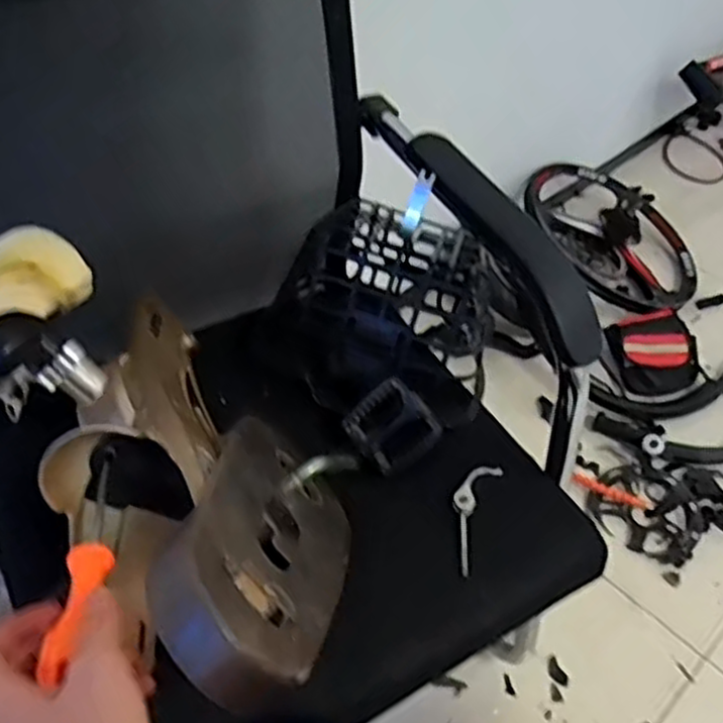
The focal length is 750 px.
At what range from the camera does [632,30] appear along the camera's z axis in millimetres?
1902

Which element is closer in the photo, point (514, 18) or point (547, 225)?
point (547, 225)

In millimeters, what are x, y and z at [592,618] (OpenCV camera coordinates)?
(340, 379, 1103)

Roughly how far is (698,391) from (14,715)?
130.8 centimetres

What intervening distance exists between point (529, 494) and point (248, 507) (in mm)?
328

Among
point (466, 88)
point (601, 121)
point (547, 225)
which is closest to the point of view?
point (547, 225)

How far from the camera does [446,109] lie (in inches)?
89.34

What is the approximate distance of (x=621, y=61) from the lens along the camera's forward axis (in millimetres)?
1924

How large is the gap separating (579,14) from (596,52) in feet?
0.336

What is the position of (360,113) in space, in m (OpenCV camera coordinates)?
(-0.001, -0.262, 0.800)

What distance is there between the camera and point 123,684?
338mm

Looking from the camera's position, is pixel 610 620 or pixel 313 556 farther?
pixel 610 620

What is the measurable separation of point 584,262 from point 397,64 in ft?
3.119

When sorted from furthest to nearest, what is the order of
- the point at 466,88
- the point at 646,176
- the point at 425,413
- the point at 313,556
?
the point at 466,88 → the point at 646,176 → the point at 425,413 → the point at 313,556

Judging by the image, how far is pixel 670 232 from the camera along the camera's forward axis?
1.690 m

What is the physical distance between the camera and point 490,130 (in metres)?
2.232

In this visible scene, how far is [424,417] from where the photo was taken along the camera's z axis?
69.3 cm

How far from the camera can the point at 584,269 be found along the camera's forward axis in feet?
5.202

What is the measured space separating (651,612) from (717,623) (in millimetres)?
97

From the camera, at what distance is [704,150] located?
1.950 metres

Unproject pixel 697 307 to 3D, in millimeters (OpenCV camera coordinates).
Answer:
(713, -115, 1591)

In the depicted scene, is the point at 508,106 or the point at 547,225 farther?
the point at 508,106

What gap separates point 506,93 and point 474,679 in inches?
65.54
